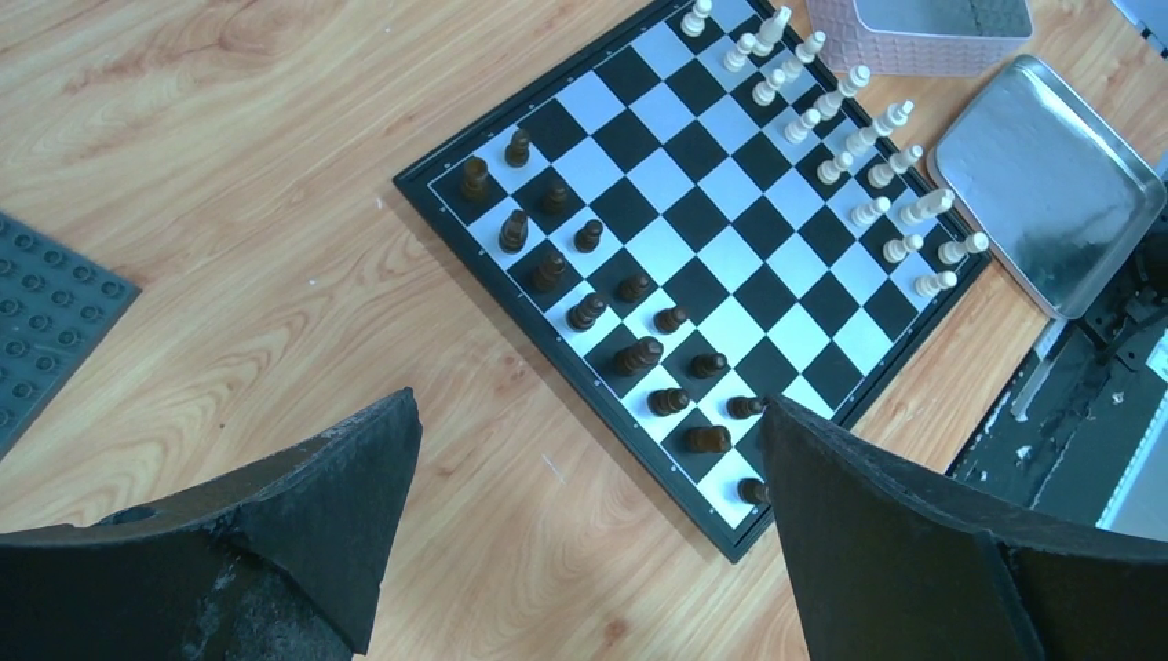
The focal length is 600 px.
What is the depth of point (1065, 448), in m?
0.465
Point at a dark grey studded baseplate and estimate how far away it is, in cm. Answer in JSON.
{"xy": [66, 296], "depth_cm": 31.6}
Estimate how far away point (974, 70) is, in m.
0.514
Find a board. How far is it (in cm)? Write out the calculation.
Location: (675, 161)
Edge pixels: (556, 66), (863, 409)
Apparent size = √((863 - 556)² + (409 - 66)²) = 460 px
Physical size ≈ 31.4 cm
Depth = focal length × physical size / apparent size = 600 × 31.4 / 460 = 41.0 cm
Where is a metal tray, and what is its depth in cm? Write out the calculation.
Location: (1057, 189)
Edge pixels: (967, 109), (1121, 262)
Apparent size = √((1121 - 967)² + (262 - 109)²) = 217 px
Physical size ≈ 18.9 cm
Depth = focal length × physical size / apparent size = 600 × 18.9 / 217 = 52.3 cm
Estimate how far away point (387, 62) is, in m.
0.397
